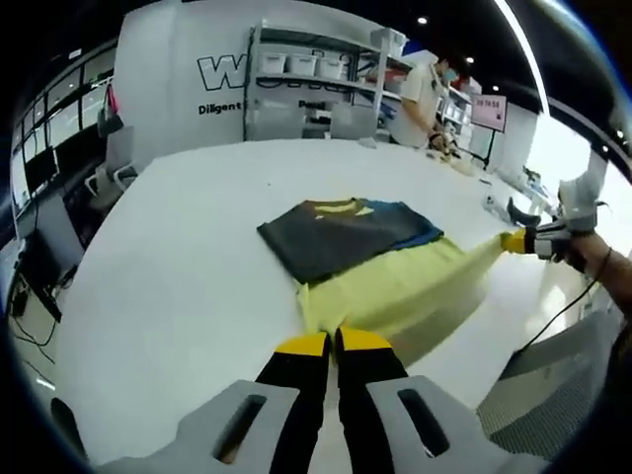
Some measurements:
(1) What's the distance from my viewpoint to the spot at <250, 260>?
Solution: 29 cm
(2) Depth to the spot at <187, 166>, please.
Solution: 62 cm
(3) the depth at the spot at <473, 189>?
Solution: 77 cm
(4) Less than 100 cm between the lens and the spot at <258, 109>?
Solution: Nope
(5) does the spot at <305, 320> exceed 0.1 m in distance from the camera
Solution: Yep
